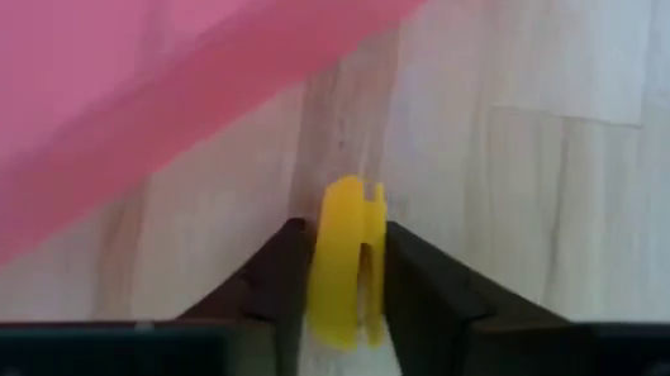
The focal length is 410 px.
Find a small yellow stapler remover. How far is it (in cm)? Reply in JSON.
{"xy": [342, 244], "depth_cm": 8.5}
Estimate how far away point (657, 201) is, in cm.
10.2
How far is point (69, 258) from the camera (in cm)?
9.3
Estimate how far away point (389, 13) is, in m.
0.10
